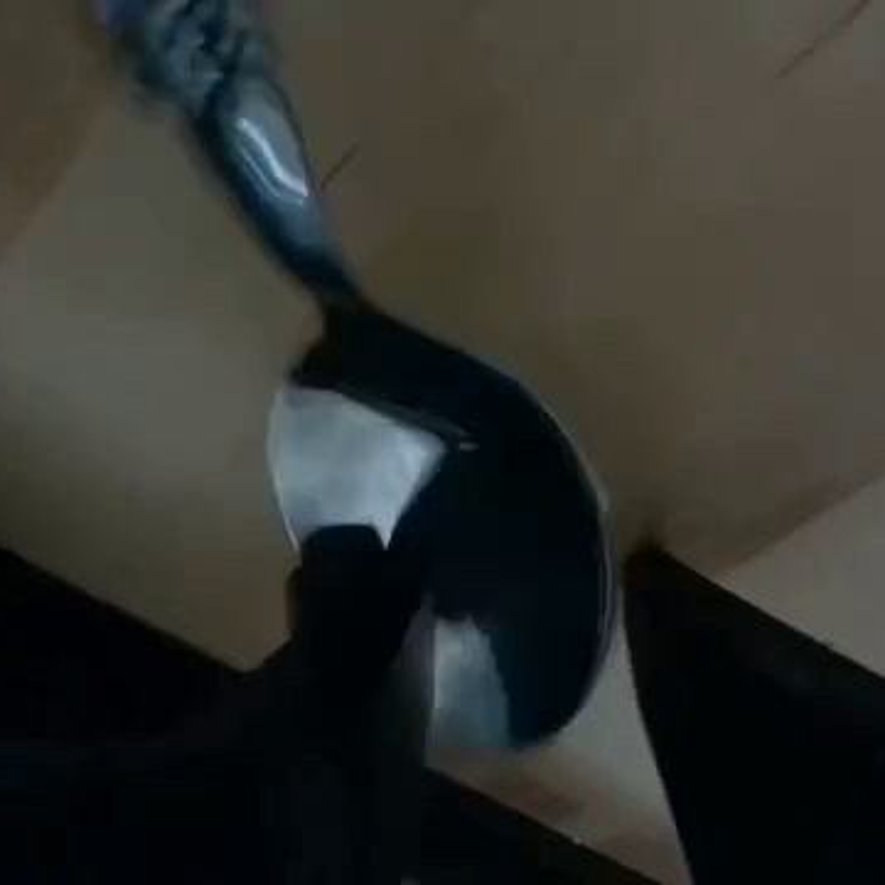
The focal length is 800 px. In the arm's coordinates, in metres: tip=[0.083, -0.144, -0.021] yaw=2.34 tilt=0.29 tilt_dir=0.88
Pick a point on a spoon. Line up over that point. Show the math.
Spoon: pixel (438, 554)
Where the gripper would land: (537, 585)
Offset right in the picture ≈ -0.014 m
Offset up in the picture ≈ 0.006 m
Picture right, in the arm's axes = (cos(yaw), sin(yaw)) = (cos(2.34), sin(2.34)) = (-0.696, 0.718)
Picture up, in the arm's axes = (-sin(yaw), cos(yaw)) = (-0.718, -0.696)
Move = offset right × picture right + offset up × picture up = -0.014 × (-0.696, 0.718) + 0.006 × (-0.718, -0.696) = (0.005, -0.014) m
Target = tip + move = (0.083, -0.144) + (0.005, -0.014) = (0.088, -0.158) m
Length of the move = √(0.005² + (-0.014)²) = 0.015 m
Lined up already (within 0.02 m)? 0.015 < 0.02, so yes
